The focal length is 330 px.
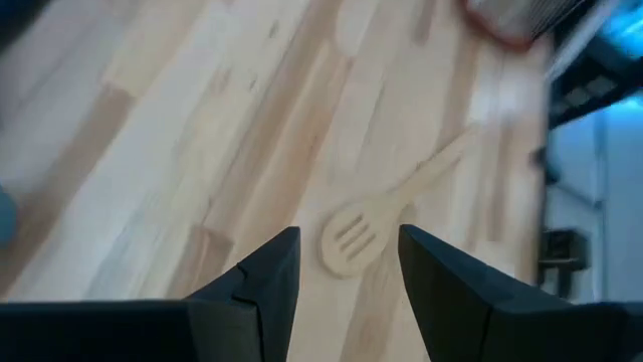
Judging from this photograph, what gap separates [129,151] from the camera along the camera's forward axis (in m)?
0.283

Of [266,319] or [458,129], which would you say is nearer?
[266,319]

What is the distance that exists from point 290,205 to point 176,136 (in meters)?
0.125

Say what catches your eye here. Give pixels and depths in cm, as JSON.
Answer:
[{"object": "basket", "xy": [527, 21], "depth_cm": 49.1}]

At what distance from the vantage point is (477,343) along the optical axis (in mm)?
63

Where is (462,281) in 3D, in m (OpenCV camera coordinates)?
(0.029, 0.020, 0.067)

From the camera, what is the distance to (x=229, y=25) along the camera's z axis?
0.353m

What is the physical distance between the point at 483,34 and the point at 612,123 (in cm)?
238.5

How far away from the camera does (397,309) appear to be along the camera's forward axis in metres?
0.336

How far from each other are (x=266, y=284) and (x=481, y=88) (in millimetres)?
505

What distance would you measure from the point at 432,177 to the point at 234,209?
0.239m

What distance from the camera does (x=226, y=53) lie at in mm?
343

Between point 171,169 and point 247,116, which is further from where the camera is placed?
point 247,116

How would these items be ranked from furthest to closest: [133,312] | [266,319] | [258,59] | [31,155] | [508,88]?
1. [508,88]
2. [258,59]
3. [31,155]
4. [266,319]
5. [133,312]

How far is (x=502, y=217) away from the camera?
42.5cm

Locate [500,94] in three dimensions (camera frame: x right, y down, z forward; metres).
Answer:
(0.269, -0.137, 0.490)

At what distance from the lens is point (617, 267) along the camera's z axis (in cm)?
179.2

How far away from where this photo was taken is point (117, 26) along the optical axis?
30.8cm
